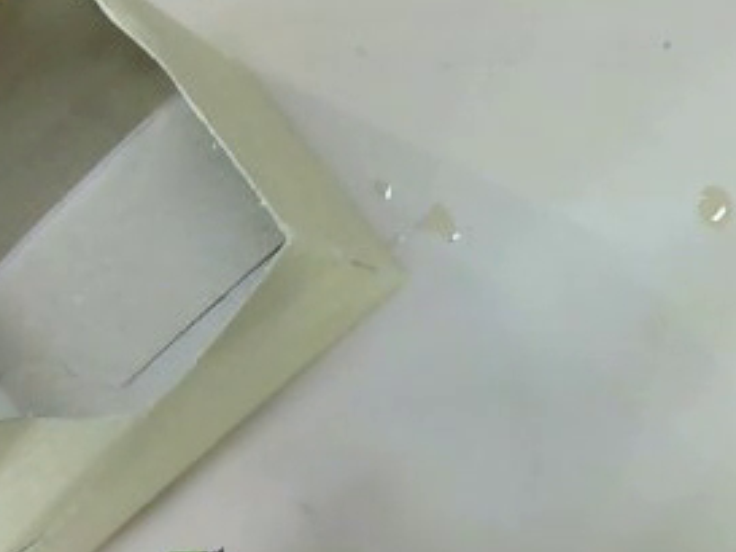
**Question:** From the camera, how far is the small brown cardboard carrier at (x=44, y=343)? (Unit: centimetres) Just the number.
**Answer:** 27.4

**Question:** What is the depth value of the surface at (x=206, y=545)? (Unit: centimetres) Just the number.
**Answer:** 25.6

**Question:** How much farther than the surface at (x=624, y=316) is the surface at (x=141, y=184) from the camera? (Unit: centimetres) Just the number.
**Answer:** 3.8

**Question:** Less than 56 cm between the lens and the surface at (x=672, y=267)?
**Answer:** yep

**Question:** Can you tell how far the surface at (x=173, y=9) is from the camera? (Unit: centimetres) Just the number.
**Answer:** 27.3

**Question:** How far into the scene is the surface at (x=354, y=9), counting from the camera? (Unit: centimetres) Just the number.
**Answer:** 25.8

